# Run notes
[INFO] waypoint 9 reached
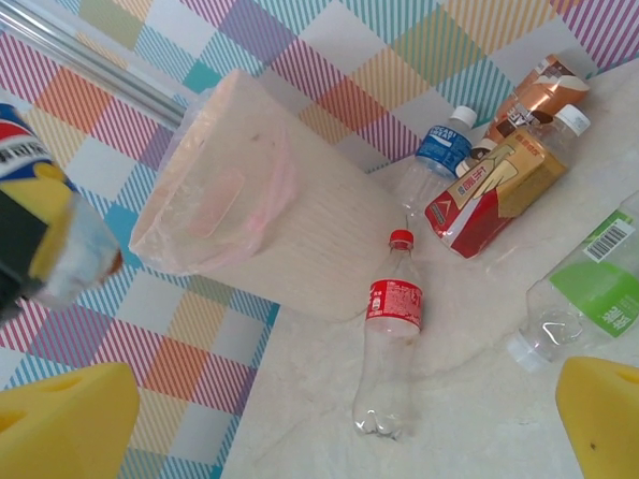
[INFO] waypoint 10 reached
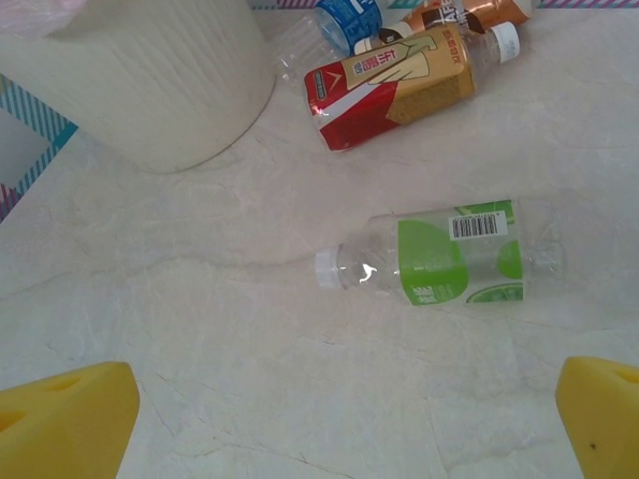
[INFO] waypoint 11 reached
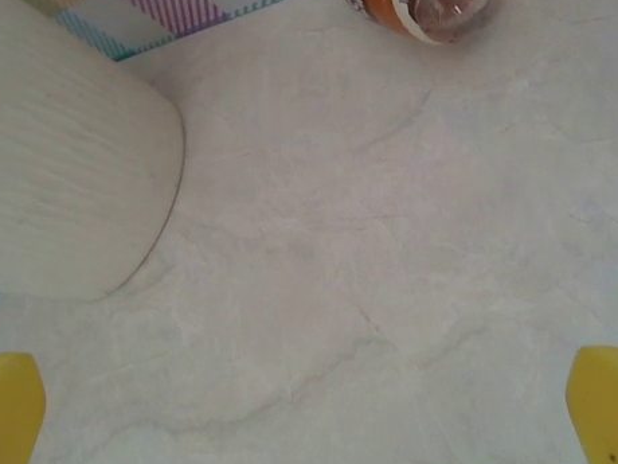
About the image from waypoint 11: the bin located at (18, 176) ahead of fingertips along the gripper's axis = 24.3 centimetres.
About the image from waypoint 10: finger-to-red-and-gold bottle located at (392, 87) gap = 29.6 centimetres.
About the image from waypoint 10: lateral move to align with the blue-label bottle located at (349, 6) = Right: 0.7 centimetres.
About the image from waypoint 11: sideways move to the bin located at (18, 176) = Left: 18.6 centimetres.
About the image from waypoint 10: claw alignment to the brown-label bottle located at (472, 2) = Right: 11.5 centimetres and up: 8.4 centimetres.
